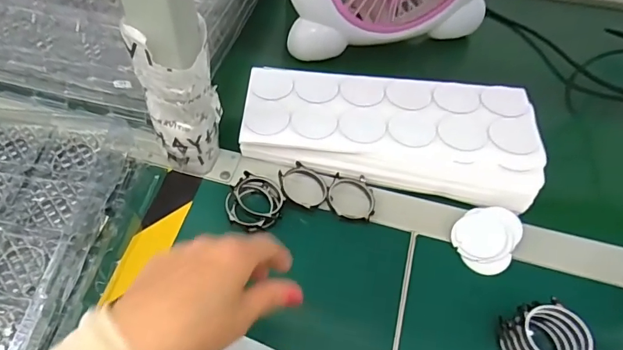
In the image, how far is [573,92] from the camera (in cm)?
64.1

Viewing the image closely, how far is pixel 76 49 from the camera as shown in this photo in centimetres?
44.4

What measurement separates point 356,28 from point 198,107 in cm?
26.1

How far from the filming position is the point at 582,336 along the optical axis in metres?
0.34

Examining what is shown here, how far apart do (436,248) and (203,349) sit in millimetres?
264

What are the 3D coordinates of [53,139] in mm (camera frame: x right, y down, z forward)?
(-253, -36, 407)

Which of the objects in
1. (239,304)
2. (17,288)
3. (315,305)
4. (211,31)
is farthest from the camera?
(211,31)

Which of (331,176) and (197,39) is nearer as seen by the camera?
(197,39)

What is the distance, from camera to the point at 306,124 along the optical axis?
43.4 centimetres

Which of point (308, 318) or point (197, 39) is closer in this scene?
point (197, 39)

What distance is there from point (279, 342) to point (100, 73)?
12.47 inches

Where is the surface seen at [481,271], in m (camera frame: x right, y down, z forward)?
(0.148, 0.086, 0.408)

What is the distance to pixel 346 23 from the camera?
53.8cm

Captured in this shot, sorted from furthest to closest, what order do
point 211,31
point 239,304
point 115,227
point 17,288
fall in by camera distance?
point 211,31
point 115,227
point 17,288
point 239,304

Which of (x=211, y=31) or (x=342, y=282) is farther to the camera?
(x=211, y=31)

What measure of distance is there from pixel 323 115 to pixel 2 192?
311mm

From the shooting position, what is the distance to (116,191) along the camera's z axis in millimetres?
395

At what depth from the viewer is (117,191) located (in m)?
0.40

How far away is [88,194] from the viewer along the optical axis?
0.37m

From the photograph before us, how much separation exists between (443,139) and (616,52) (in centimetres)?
33.9

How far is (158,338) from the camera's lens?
0.20 metres

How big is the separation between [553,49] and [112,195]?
59.0 centimetres

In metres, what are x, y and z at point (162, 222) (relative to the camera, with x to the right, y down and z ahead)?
(-0.143, 0.046, 0.407)
